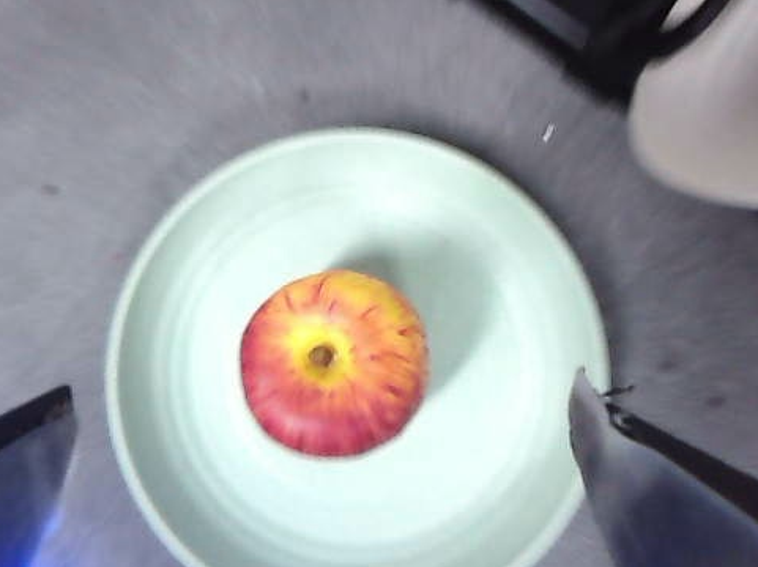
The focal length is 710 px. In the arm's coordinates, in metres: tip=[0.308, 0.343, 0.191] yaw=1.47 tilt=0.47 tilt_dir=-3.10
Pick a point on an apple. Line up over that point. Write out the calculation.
Apple: at (334, 347)
Spot straight below the gripper: (350, 377)
Gap right in the image: about -0.005 m
Gap up in the image: about 0.010 m
Image right, in the arm's axes = (cos(yaw), sin(yaw)) = (cos(1.47), sin(1.47)) = (0.101, 0.995)
Image up, in the arm's axes = (-sin(yaw), cos(yaw)) = (-0.995, 0.101)
Move = gap right * image right + gap up * image up = -0.005 * (0.101, 0.995) + 0.010 * (-0.995, 0.101) = (-0.010, -0.004) m
Target = tip + move = (0.308, 0.343) + (-0.010, -0.004) = (0.298, 0.339) m
Length of the move = sqrt((-0.010)^2 + (-0.004)^2) = 0.011 m
Already lined up (within 0.02 m)? 0.011 < 0.02, so yes
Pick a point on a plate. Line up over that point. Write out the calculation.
Plate: at (432, 520)
Spot straight below the gripper: (350, 377)
Gap right in the image: about 0.033 m
Gap up in the image: about -0.063 m
Image right, in the arm's axes = (cos(yaw), sin(yaw)) = (cos(1.47), sin(1.47)) = (0.101, 0.995)
Image up, in the arm's axes = (-sin(yaw), cos(yaw)) = (-0.995, 0.101)
Move = gap right * image right + gap up * image up = 0.033 * (0.101, 0.995) + (-0.063) * (-0.995, 0.101) = (0.066, 0.026) m
Target = tip + move = (0.308, 0.343) + (0.066, 0.026) = (0.374, 0.369) m
Length of the move = sqrt(0.066^2 + 0.026^2) = 0.071 m
Already lined up (within 0.02 m)? 0.071 >= 0.02, so no
